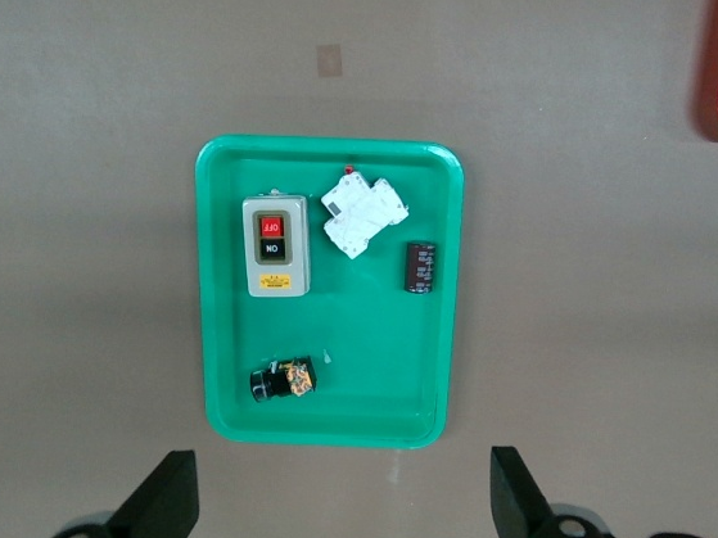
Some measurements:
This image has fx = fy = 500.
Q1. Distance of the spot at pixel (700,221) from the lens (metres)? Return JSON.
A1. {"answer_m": 0.500}

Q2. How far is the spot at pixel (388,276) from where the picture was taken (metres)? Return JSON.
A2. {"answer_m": 0.534}

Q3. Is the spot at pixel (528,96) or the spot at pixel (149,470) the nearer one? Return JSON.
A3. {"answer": "spot at pixel (528,96)"}

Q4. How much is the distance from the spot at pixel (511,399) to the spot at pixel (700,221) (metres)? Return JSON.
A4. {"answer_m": 0.275}

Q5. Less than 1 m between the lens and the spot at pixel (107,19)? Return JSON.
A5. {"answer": true}

